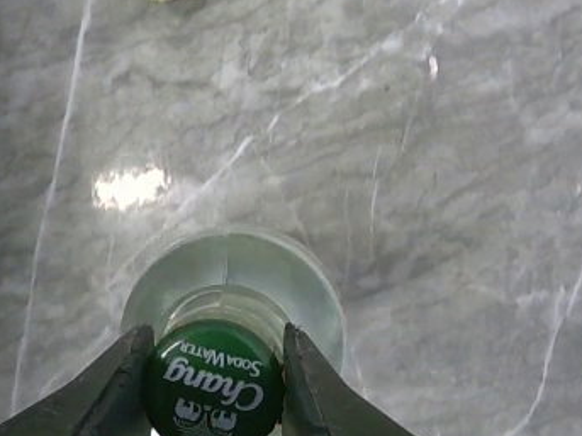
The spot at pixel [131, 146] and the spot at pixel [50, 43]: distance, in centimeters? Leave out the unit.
6.0
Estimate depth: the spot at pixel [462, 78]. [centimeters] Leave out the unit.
29.3
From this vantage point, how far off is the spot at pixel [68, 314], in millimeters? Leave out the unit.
296
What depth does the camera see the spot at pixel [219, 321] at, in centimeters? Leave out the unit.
12.7
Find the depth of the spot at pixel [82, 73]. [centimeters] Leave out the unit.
29.8
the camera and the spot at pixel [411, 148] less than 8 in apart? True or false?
false
